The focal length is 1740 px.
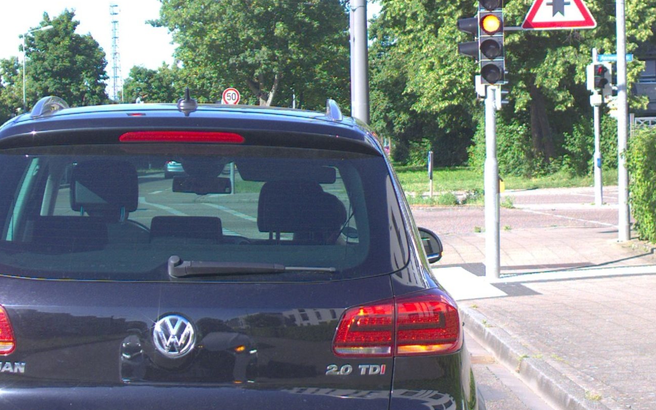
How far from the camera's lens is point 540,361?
11.9 metres

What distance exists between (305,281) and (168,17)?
6559 centimetres

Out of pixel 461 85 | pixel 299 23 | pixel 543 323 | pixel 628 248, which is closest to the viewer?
pixel 543 323

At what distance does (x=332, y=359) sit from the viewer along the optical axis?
15.4ft

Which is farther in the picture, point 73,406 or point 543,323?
point 543,323

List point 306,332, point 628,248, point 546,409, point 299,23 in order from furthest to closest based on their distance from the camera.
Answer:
point 299,23
point 628,248
point 546,409
point 306,332

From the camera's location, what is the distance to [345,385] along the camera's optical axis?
4724 millimetres

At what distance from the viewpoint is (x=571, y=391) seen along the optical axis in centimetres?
1051

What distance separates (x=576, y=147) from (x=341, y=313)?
49.2 metres

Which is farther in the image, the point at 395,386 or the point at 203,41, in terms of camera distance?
the point at 203,41

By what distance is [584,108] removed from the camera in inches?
2092

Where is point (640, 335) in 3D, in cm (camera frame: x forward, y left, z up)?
(1330, -237, -98)

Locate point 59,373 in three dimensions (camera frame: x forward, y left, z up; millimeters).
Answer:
(4670, 720, -449)

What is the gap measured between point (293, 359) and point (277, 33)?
62.7 metres

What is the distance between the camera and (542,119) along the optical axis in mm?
58967

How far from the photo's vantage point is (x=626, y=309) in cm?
1538

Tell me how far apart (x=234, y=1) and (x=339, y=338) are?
6336cm

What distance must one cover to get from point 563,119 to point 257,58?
60.5ft

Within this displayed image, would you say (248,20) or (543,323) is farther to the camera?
(248,20)

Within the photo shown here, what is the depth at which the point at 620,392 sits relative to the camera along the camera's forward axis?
10347 mm

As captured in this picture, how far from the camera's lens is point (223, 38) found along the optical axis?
219 feet

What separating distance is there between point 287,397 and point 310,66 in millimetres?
65315

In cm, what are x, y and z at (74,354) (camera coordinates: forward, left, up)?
(468, 68, -40)
